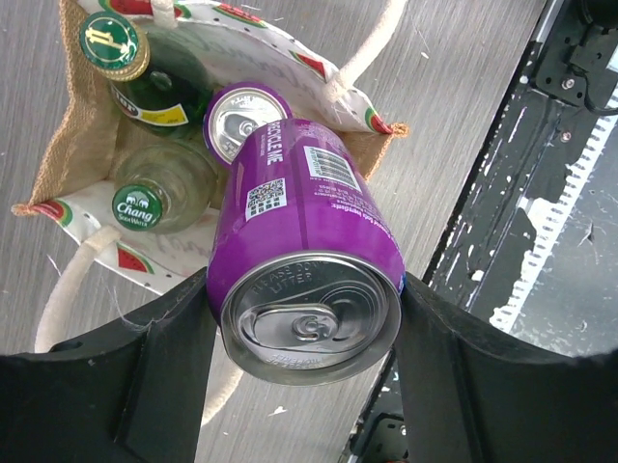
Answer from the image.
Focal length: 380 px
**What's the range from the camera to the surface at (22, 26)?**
It's roughly 0.317 m from the lens.

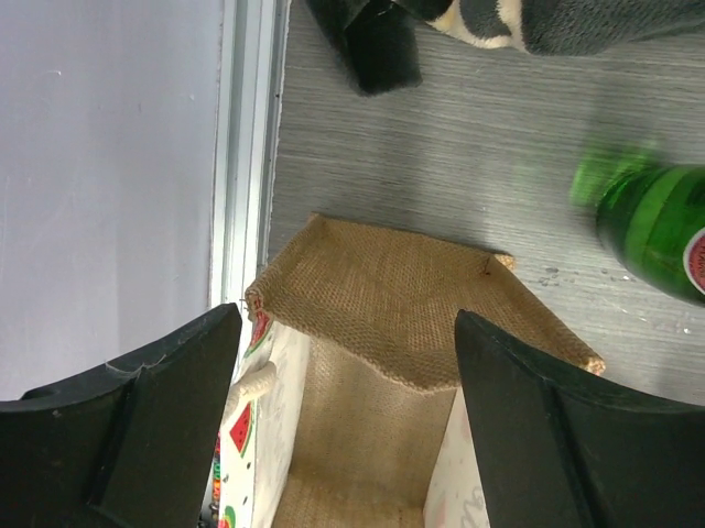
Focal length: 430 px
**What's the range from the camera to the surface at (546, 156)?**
It's roughly 0.271 m from the lens.

